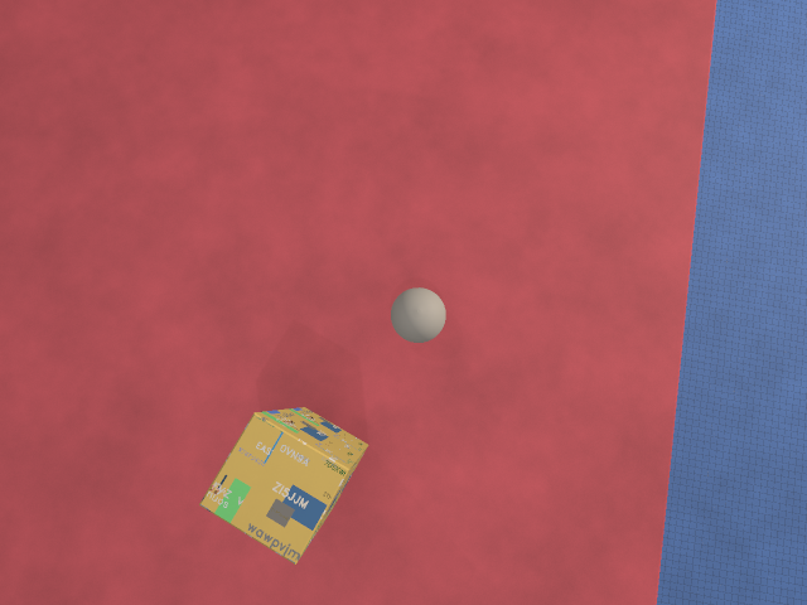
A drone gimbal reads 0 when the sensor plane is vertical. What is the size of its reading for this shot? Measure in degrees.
80 deg

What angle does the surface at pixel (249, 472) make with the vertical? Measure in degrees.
90 deg

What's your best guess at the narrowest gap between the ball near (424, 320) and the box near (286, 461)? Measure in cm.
8 cm

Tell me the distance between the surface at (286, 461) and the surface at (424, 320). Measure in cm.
15 cm

